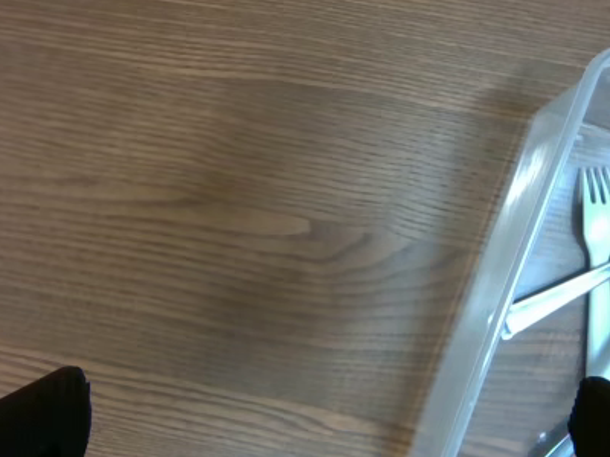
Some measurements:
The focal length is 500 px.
- the point at (575, 217) camera range: 317 mm
- farthest of the point at (221, 52) and the point at (49, 410): the point at (221, 52)
- camera depth of the point at (55, 358): 349 mm
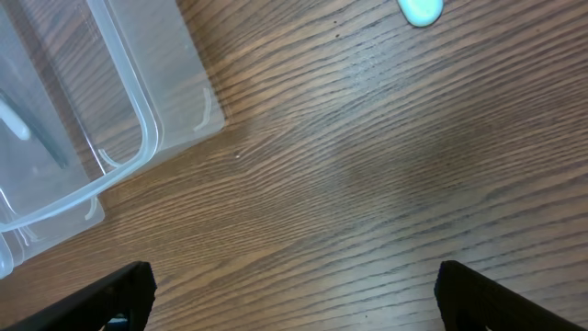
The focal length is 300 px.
- the point at (231, 149) camera range: 256 mm
- farthest of the point at (524, 15) and the point at (148, 214): the point at (148, 214)
- camera depth of the point at (569, 130): 178 mm
